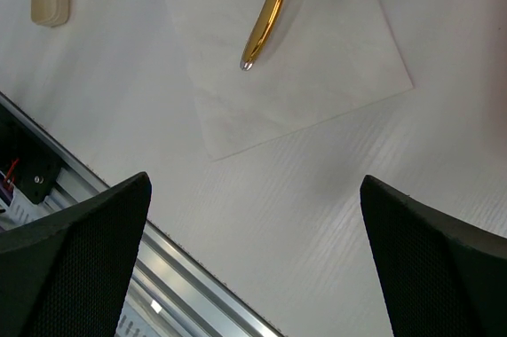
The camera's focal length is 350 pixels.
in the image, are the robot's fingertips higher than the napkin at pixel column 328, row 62 No.
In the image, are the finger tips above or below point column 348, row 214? Above.
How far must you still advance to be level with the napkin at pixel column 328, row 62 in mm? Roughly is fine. Approximately 171 mm.
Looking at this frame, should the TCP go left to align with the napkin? No.
